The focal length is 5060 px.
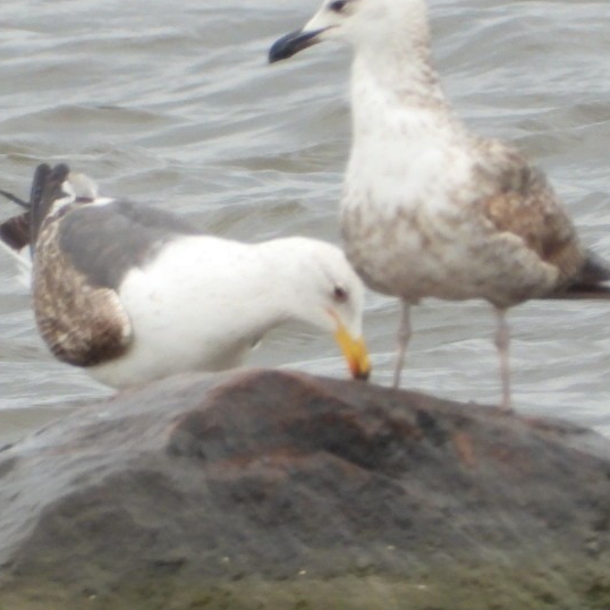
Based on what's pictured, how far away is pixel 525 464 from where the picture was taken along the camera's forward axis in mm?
12424

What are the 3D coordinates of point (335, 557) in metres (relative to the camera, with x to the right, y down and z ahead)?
(0.07, 0.61, 12.23)

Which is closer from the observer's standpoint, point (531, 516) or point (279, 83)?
point (531, 516)

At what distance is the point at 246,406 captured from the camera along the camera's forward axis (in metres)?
12.3

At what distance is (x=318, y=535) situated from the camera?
12195 millimetres

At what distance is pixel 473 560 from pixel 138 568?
2.74 ft

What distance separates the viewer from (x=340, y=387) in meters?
12.5

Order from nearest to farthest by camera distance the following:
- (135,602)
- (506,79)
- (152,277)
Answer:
(135,602)
(152,277)
(506,79)

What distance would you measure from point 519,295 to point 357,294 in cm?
91

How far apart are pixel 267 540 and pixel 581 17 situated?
1937 cm

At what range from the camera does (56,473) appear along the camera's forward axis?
40.7ft

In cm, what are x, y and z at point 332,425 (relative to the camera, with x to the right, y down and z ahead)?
(7, 30, 1239)

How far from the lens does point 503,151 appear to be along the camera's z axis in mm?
13322

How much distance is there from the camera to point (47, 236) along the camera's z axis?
1615cm

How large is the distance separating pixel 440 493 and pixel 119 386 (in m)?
2.94

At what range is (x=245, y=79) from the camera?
99.4 ft

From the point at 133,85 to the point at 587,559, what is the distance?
18.1 metres

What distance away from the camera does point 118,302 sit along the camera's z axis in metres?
14.6

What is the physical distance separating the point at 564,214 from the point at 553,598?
158cm

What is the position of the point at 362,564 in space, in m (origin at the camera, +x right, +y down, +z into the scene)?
(0.14, 0.63, 12.24)

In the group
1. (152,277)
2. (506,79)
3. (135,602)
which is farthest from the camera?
(506,79)

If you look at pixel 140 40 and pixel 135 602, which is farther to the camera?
pixel 140 40
